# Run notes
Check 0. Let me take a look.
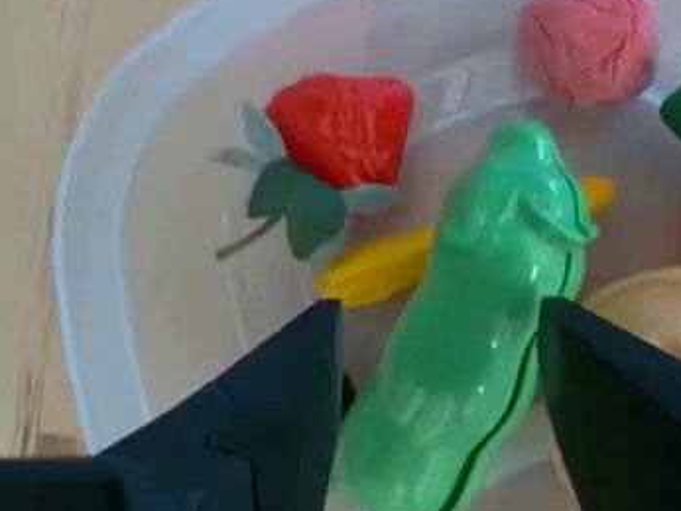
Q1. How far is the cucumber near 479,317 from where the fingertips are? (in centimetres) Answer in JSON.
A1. {"estimate_cm": 0.9}

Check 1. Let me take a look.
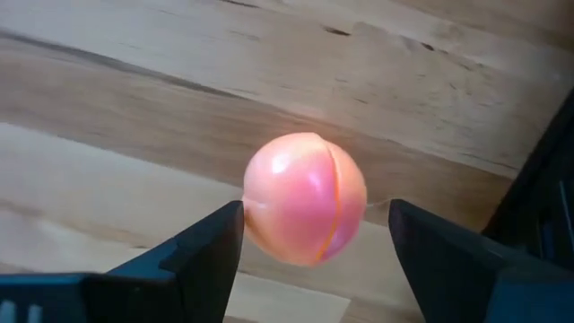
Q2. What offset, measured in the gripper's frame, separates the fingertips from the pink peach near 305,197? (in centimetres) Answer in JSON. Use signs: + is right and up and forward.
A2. {"right_cm": -0.6, "up_cm": 0.8, "forward_cm": -0.3}

